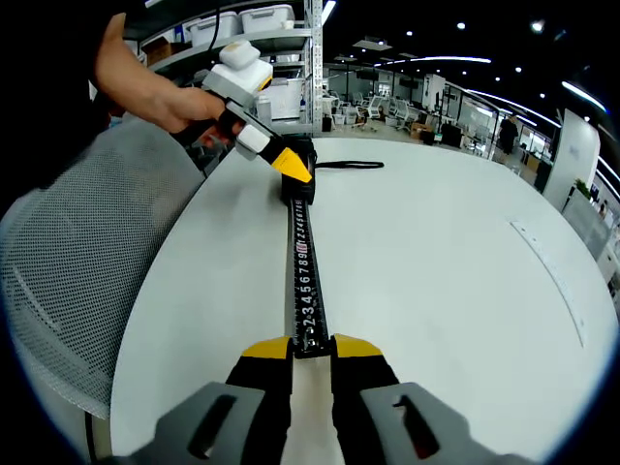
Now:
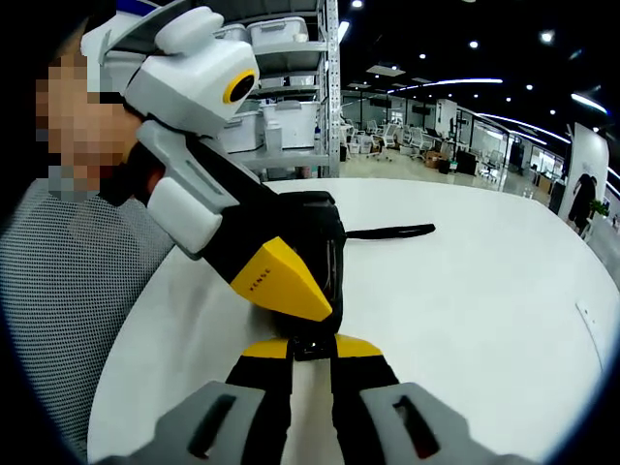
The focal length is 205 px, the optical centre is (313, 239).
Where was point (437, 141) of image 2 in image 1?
[422, 114]
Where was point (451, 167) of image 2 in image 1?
[436, 138]
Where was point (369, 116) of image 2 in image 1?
[355, 88]
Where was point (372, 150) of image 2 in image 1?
[357, 121]
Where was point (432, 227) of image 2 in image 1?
[380, 163]
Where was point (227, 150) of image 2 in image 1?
hidden
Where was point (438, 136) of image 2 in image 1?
[424, 108]
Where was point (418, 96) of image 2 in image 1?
[405, 70]
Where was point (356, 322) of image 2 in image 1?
[324, 198]
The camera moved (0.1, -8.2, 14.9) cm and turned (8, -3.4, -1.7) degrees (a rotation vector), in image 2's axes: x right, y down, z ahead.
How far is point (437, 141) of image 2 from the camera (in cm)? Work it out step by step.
In image 1: (422, 114)
Lens distortion: too large to triangulate
Depth ≈ 410.0 cm
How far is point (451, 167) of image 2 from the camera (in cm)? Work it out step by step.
In image 1: (436, 138)
Lens distortion: too large to triangulate
Depth ≈ 377.9 cm
